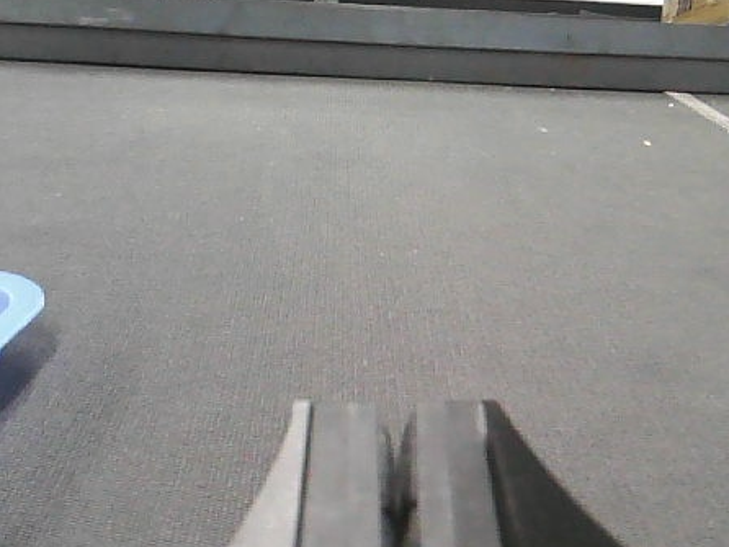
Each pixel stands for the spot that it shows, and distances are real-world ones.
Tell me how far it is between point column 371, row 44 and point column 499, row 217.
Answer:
approx 515 millimetres
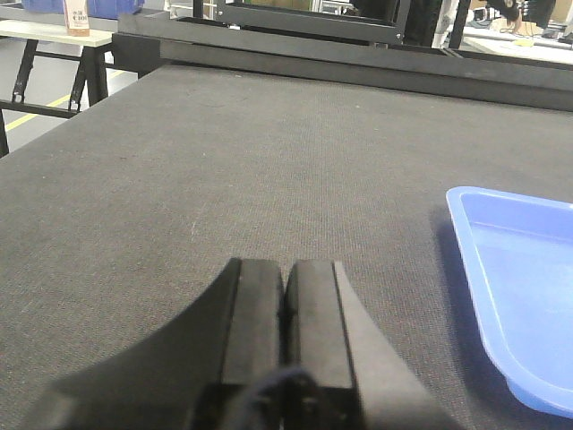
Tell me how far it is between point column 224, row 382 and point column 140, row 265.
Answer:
approx 289 millimetres
